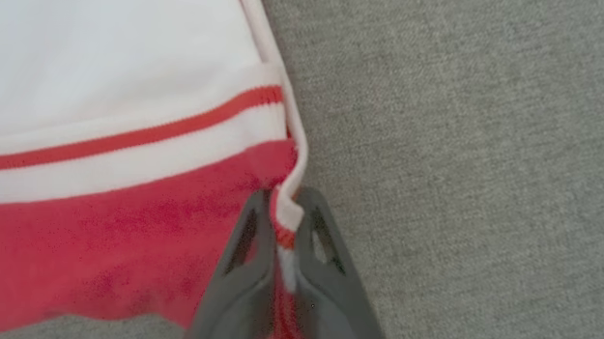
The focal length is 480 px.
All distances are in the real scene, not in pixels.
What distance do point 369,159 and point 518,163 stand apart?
0.127 feet

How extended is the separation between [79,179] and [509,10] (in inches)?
5.01

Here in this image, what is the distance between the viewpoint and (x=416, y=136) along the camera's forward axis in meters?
0.126

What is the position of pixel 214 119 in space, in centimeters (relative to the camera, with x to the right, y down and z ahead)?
(-2.4, -1.4, 13.0)

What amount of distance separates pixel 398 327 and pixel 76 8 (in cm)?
12.6

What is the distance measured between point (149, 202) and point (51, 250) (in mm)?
32

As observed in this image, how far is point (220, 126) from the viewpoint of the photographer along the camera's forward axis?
130 mm

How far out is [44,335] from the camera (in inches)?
5.15

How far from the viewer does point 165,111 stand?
132 millimetres

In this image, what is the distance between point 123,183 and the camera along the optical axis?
131mm

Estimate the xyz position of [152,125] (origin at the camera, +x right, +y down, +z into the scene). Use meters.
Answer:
(-0.042, -0.013, 0.132)

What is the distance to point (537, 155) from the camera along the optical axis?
123 mm

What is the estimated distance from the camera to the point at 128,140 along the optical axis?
0.132 m

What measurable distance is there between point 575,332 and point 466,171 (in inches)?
1.95

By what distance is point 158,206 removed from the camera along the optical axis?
13.0cm

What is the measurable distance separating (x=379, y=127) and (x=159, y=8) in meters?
0.070

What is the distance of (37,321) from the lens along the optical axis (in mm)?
131

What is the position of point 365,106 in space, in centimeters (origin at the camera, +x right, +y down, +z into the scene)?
(1.7, -1.7, 12.7)
